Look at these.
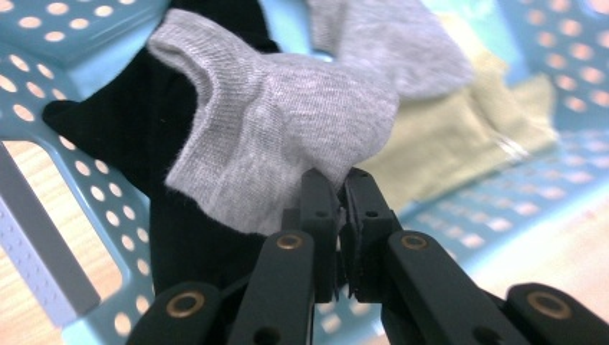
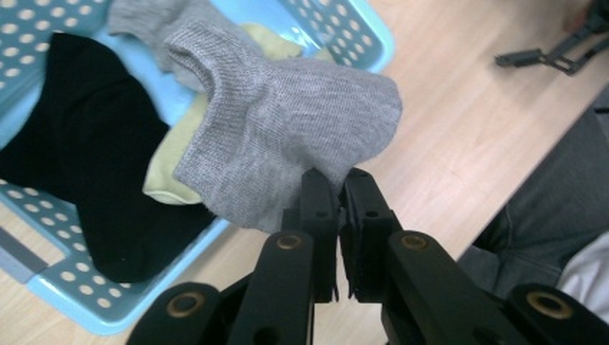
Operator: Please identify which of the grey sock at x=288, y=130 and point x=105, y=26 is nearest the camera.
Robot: The grey sock at x=288, y=130.
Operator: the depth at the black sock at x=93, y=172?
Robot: About 10.3 inches.
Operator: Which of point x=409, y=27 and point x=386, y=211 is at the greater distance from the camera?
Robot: Point x=409, y=27.
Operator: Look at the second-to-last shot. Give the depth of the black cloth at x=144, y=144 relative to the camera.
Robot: About 7.1 inches.
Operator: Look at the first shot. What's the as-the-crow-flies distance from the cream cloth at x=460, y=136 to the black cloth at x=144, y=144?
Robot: About 7.4 inches.
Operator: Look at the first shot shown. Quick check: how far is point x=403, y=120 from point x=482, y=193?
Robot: About 2.5 inches.
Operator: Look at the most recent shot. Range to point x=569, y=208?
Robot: About 17.7 inches.
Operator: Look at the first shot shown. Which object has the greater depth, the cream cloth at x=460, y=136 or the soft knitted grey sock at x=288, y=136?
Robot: The cream cloth.
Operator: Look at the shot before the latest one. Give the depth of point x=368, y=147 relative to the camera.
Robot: About 4.6 inches.
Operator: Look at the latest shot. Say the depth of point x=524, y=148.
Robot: About 13.8 inches.
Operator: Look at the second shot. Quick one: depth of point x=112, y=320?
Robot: About 8.2 inches.
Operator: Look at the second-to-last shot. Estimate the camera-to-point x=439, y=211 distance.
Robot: About 7.3 inches.
